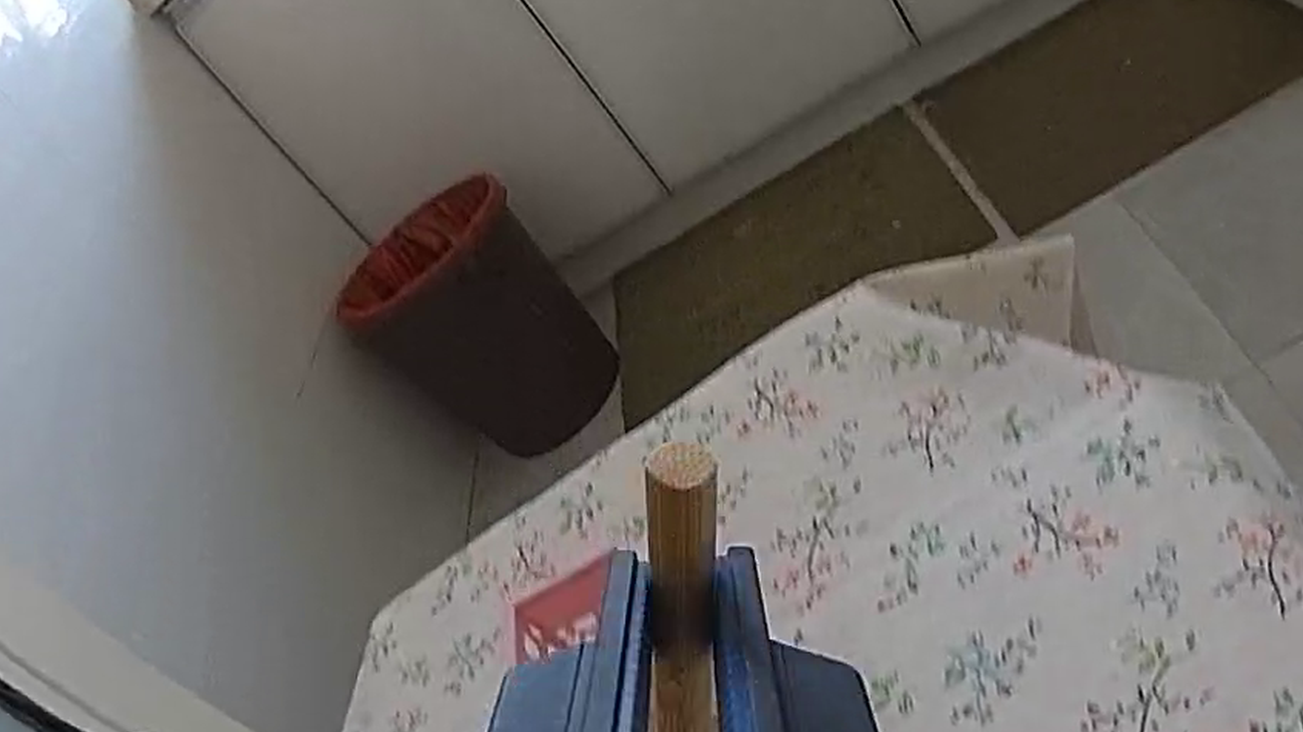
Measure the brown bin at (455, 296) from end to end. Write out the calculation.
Physical size ~ 36.6 cm
Edge pixels: (400, 223), (553, 446)
Size in pixels = sqrt((553 - 400)**2 + (446 - 223)**2) = 270 px
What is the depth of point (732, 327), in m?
1.173
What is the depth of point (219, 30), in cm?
110.3
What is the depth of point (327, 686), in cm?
84.5
